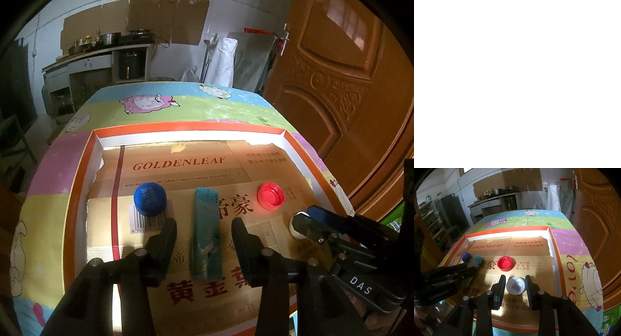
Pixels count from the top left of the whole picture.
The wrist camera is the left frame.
Query: what is distance of the shallow orange-rimmed tray at [78, 186] to the camera
Result: 114 millimeters
Query: Depth to the red cap at [270, 198], please.
Result: 165 millimeters
Query: What's the distance to the teal lighter at [207, 232] from the camera position?
Result: 122 millimeters
Query: Depth check: is the point at [220, 51] in front of the point at [252, 305] from the camera's point of view? (yes/no)
Result: no
Query: Which is closer to where the photo was taken from, the blue cap at [149, 198] or the point at [155, 167]?
Result: the blue cap at [149, 198]
